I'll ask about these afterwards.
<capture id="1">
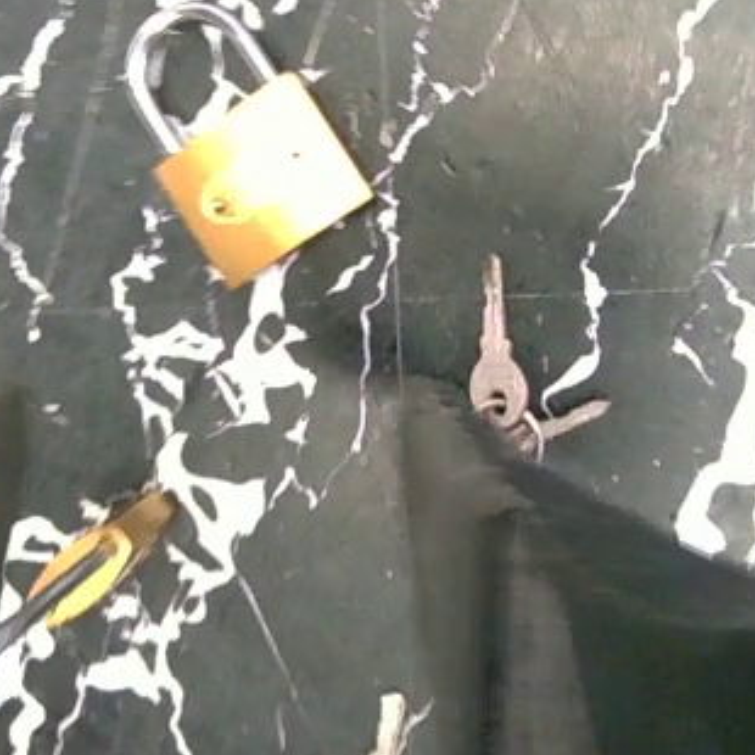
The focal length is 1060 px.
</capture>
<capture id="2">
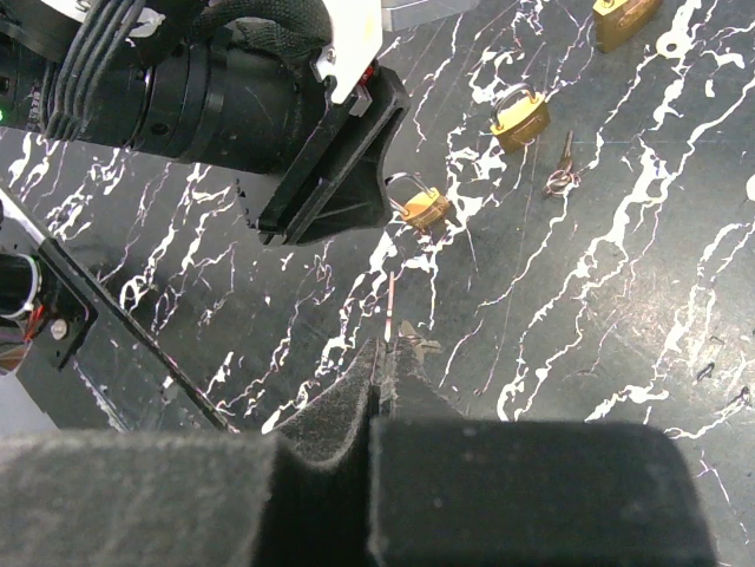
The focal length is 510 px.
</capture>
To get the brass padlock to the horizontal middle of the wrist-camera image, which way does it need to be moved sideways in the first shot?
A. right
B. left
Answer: A. right
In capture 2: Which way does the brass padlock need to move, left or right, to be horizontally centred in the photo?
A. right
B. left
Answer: B. left
